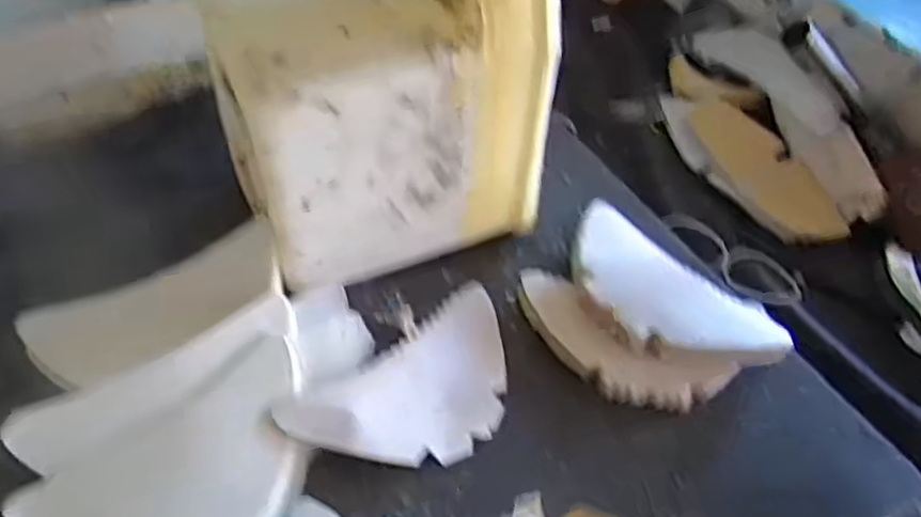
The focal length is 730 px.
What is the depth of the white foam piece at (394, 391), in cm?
40.6
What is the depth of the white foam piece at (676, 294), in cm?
45.5
